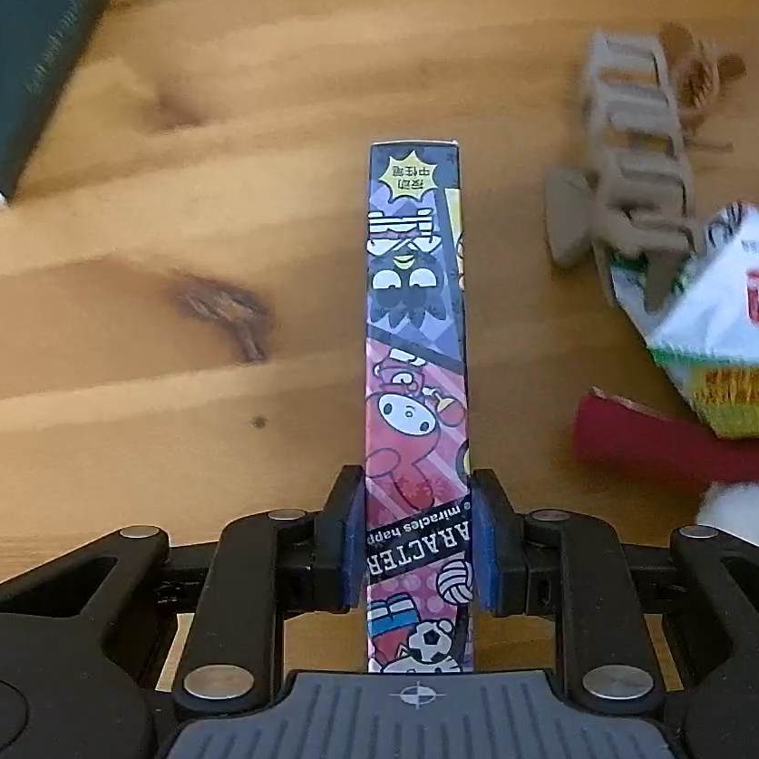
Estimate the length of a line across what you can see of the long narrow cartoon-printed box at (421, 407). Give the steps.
Physical size ≈ 2.2 cm
Opposite edges: (365, 408), (467, 407)
Apparent size = sqrt((467 - 365)^2 + (408 - 407)^2) = 102 px
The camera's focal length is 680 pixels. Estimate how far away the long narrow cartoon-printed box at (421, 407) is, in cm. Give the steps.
Distance = focal length * physical size / apparent size = 680 * 2.2 / 102 = 14.7 cm
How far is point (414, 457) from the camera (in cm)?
13.9
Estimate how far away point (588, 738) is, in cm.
5.3
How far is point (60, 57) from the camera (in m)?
0.233
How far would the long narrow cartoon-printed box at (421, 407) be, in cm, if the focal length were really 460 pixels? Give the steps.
Distance = focal length * physical size / apparent size = 460 * 2.2 / 102 = 9.9 cm
